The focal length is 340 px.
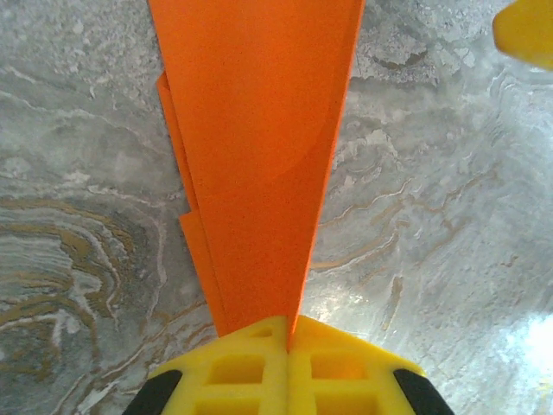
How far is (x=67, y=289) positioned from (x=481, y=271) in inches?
7.31

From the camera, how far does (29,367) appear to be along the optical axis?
0.091 m

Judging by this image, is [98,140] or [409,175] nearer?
[98,140]

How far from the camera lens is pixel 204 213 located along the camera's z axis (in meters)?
0.115

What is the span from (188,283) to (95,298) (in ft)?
0.090

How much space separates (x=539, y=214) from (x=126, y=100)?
0.770ft

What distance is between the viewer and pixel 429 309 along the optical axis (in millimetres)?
157

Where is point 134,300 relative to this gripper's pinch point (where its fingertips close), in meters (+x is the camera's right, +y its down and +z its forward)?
(-0.047, -0.006, 0.011)

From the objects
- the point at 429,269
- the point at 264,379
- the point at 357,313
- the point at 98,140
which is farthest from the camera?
the point at 429,269

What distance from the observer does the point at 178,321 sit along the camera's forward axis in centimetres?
10.9

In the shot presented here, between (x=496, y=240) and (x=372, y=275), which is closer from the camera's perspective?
(x=372, y=275)

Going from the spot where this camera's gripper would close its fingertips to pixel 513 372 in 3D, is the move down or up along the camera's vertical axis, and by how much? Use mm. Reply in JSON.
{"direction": "down", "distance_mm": 52}

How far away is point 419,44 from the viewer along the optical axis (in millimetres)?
178

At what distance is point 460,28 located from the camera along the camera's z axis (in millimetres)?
195

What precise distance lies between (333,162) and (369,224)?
0.031m

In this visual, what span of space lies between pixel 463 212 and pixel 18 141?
0.190 metres

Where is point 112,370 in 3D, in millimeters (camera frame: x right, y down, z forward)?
(-50, 48, 99)

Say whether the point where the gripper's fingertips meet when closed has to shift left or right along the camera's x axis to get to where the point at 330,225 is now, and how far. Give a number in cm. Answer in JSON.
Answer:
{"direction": "right", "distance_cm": 1.9}

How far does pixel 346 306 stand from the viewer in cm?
13.7

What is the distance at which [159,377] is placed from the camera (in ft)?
0.200

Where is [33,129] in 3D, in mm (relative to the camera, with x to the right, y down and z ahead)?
(-73, -23, 98)

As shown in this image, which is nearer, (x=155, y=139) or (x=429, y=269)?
(x=155, y=139)

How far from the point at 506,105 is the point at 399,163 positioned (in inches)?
4.06

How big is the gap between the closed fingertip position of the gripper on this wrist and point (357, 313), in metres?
0.056

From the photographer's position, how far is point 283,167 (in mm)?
129

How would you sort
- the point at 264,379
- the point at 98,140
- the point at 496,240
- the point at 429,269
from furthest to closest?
the point at 496,240 > the point at 429,269 > the point at 98,140 > the point at 264,379

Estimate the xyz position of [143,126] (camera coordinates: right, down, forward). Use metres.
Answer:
(-0.045, -0.027, 0.112)
